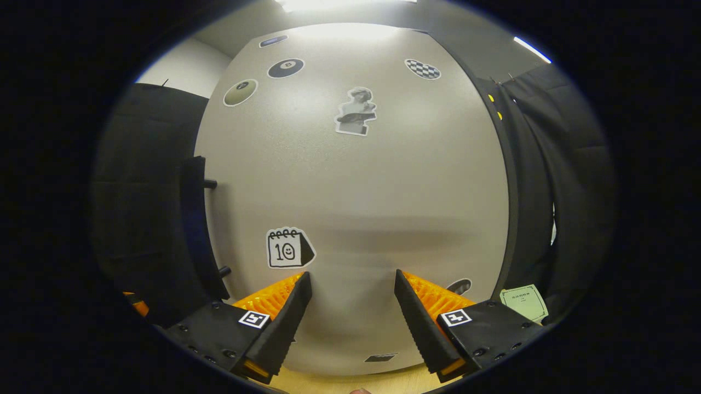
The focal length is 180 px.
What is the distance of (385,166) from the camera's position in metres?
0.146

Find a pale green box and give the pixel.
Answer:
(523, 302)

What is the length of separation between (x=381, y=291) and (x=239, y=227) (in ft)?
0.479

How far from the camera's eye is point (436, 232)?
0.485ft

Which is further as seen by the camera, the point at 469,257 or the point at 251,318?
the point at 469,257

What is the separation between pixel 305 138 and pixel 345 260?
12.4cm

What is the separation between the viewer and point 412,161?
0.485 feet

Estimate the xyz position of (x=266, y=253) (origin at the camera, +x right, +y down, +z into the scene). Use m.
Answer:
(-0.074, 0.052, 0.135)

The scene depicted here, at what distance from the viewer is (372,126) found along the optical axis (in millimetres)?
147

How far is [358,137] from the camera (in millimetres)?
145

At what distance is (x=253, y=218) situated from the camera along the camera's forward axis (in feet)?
0.442

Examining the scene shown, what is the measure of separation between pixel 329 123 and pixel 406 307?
18.2 cm

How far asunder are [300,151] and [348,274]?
12.8 cm

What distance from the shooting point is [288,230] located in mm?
138

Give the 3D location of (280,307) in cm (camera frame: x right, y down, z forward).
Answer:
(-4.4, 7.4, 8.2)

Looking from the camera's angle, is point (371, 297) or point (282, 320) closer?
point (282, 320)

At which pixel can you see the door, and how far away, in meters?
(355, 191), 0.143 meters

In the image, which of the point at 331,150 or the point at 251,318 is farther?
the point at 331,150

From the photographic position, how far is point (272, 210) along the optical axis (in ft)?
0.449
